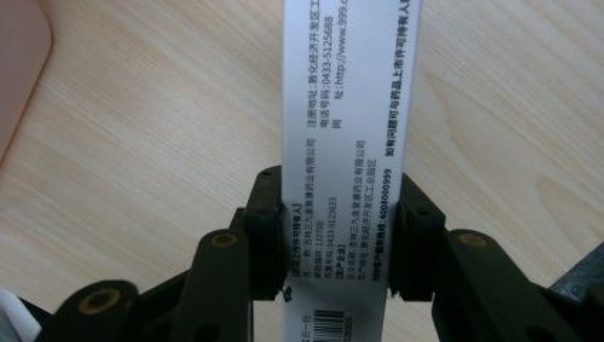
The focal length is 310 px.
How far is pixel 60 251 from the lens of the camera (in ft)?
0.620

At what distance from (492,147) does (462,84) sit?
0.124ft

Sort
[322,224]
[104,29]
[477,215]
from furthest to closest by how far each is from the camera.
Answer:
[477,215]
[104,29]
[322,224]

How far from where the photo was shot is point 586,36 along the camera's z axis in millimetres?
146

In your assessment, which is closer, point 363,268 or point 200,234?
point 363,268

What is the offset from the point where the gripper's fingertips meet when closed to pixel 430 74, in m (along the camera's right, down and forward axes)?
(0.055, -0.054, 0.041)

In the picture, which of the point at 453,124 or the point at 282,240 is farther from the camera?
the point at 453,124

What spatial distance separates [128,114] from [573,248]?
0.260 m

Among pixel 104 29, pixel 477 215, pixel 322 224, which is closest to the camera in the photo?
pixel 322 224

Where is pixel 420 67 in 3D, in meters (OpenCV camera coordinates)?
(0.059, -0.051, 0.152)

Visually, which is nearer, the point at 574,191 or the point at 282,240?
the point at 282,240

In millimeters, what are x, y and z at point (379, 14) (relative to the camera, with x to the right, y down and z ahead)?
(15, -29, 58)

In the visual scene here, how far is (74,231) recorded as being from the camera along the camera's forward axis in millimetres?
185

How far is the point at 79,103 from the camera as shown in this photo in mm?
162

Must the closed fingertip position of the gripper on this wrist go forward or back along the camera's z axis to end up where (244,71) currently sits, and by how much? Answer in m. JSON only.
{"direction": "forward", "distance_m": 0.043}

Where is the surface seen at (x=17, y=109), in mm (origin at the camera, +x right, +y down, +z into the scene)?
(-144, -31, 156)

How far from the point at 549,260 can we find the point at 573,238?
18 millimetres

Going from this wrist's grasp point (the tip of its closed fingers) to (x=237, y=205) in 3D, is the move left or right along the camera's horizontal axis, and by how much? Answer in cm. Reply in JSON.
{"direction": "left", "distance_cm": 4.5}

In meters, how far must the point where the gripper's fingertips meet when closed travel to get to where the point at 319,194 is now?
0.040

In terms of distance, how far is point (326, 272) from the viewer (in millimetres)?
78

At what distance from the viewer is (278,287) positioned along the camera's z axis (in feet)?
0.252

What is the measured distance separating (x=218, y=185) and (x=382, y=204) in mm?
121

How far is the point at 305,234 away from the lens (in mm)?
76

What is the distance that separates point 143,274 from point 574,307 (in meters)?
0.205

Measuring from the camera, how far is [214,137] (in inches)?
6.52

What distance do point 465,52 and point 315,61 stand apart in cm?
12.2

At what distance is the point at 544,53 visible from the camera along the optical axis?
14.9 centimetres
